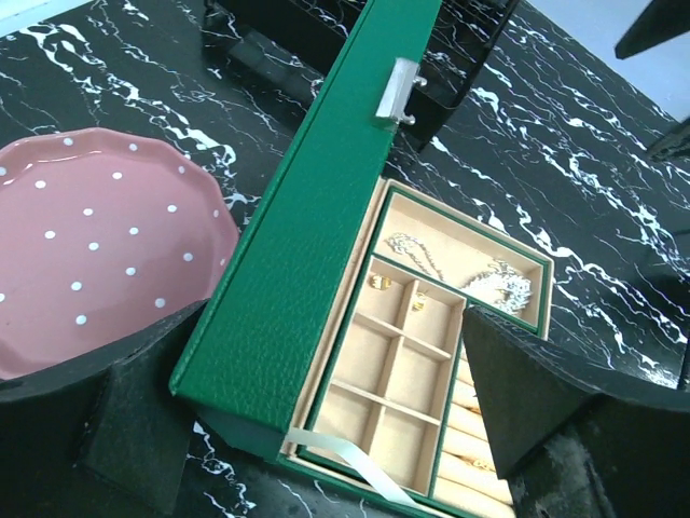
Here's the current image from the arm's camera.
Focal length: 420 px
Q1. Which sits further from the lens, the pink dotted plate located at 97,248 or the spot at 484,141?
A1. the spot at 484,141

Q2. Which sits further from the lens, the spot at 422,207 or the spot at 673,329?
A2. the spot at 673,329

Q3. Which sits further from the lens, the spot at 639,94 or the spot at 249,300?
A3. the spot at 639,94

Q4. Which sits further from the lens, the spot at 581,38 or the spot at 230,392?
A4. the spot at 581,38

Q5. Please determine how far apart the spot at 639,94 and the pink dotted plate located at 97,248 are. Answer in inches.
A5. 30.6 inches

